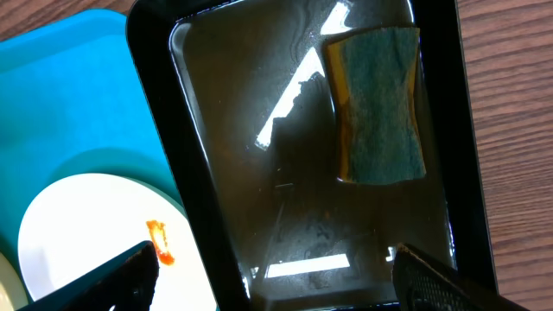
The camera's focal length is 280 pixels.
1. What's the physical length of the green-topped sponge @ <373, 57> in millimeters?
93 millimeters.
2. Looking at the green-topped sponge @ <373, 57>, how wide is it in millimeters?
47 millimeters.
3. From where the camera stands, is the green-topped sponge @ <373, 57> or the white plate @ <87, 216> closer?
The green-topped sponge.
